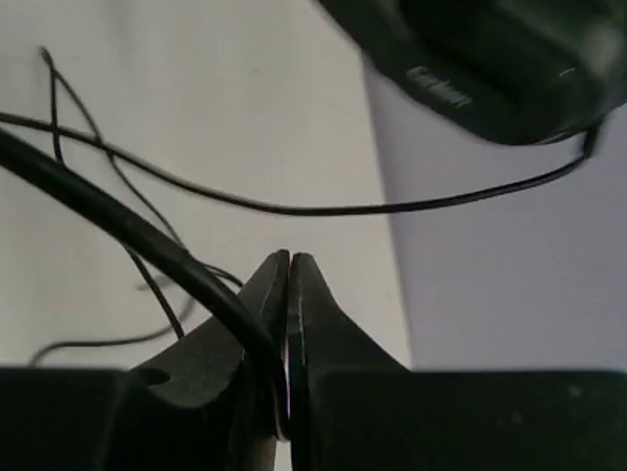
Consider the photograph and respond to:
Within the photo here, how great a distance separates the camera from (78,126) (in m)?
0.436

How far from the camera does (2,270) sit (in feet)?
1.297

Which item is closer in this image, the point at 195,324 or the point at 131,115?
the point at 131,115

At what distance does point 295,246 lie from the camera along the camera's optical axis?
60.2 centimetres

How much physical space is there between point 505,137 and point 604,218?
0.415 metres

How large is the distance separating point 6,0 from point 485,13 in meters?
0.359

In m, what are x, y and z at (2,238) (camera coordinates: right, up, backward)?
(-0.205, -0.002, -0.396)

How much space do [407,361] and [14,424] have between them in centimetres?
73.5

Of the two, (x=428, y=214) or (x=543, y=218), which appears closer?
(x=543, y=218)

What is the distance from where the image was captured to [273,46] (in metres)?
0.588

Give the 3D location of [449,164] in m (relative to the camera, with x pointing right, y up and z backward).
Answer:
(0.148, 0.077, -0.646)

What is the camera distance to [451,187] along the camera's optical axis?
2.142 ft

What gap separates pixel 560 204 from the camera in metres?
0.582

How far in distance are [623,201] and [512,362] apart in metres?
0.211

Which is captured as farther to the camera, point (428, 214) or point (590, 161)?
point (428, 214)

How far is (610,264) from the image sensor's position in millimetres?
565

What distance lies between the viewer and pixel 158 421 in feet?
0.125

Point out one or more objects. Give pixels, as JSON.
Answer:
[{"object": "cord", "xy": [54, 175]}]
